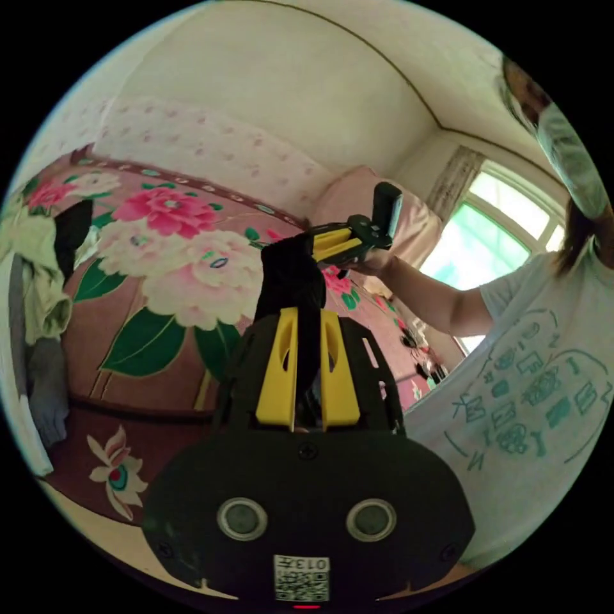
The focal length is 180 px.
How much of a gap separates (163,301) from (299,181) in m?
1.73

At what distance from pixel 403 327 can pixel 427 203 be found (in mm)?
1195

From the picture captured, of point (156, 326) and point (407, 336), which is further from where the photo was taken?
point (407, 336)

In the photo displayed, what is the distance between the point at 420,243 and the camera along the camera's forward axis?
1206 millimetres

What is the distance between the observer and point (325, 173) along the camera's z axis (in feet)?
4.96

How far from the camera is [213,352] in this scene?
16.16 inches

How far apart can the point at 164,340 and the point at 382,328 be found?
115.4 cm

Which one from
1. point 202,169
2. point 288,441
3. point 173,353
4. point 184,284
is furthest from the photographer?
point 202,169

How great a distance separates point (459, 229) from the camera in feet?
3.99

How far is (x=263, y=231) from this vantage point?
1.13 metres

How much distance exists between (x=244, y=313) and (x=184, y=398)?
1.070 ft

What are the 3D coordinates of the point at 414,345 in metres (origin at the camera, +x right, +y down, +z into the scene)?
(0.816, 0.255, 1.234)

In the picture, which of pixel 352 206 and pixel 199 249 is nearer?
pixel 199 249

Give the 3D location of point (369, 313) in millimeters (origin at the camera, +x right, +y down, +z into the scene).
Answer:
(414, 4, 1191)

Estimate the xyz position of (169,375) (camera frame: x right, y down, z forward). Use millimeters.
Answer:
(-299, 135, 302)

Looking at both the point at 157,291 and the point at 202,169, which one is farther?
the point at 202,169

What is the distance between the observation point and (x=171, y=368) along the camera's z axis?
316 millimetres

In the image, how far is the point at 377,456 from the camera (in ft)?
0.14

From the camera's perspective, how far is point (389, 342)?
1.06m

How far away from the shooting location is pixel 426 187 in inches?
49.85

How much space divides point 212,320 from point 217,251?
1.304 feet

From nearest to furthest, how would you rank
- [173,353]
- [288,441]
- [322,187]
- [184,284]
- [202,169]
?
[288,441], [173,353], [184,284], [202,169], [322,187]

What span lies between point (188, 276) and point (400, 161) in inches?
92.16
